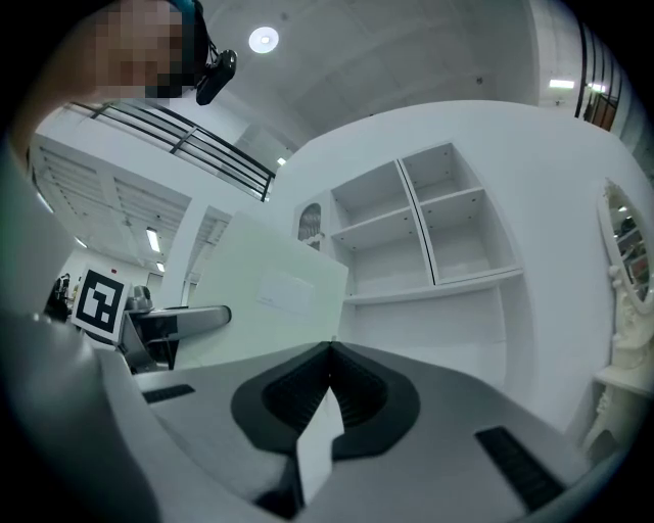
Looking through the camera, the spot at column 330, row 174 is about 1.376 m away.
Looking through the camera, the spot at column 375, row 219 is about 0.624 m away.
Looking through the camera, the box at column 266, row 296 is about 0.207 m away.
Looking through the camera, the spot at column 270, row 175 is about 2.527 m away.
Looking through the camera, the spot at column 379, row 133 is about 1.157 m away.
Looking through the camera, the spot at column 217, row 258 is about 0.184 m away.
